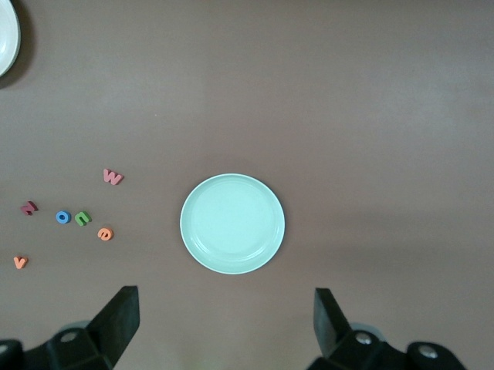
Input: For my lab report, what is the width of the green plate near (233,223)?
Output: 20 cm
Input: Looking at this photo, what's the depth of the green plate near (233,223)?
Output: 59 cm
